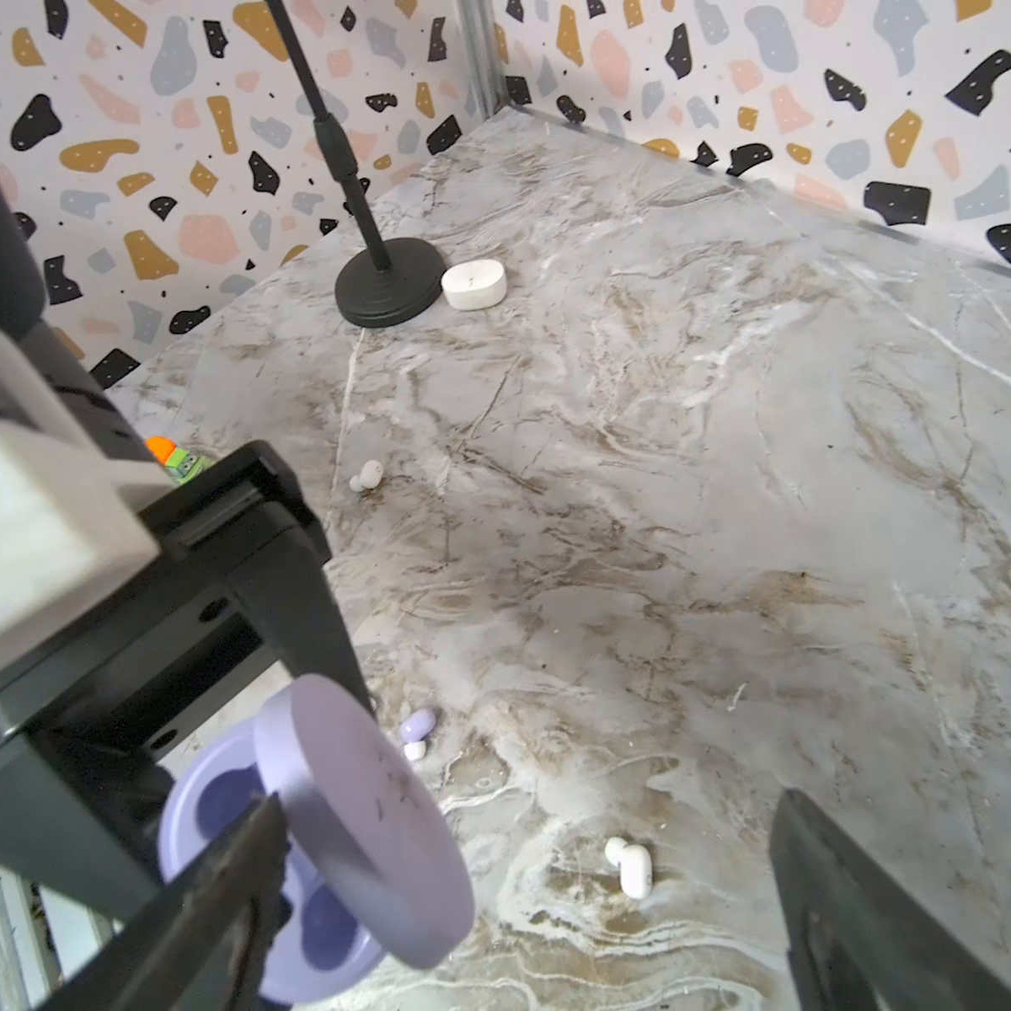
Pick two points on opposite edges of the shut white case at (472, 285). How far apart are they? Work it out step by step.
True size ≈ 5.9 cm
Opposite edges: (443, 292), (506, 278)
Size in the image = √((506 − 443)² + (292 − 278)²) = 65 px
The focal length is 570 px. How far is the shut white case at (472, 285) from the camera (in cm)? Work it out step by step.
Depth = focal length × true size ÷ size in the image = 570 × 5.9 ÷ 65 = 51.7 cm
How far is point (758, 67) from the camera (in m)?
0.52
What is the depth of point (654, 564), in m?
0.37
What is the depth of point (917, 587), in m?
0.34
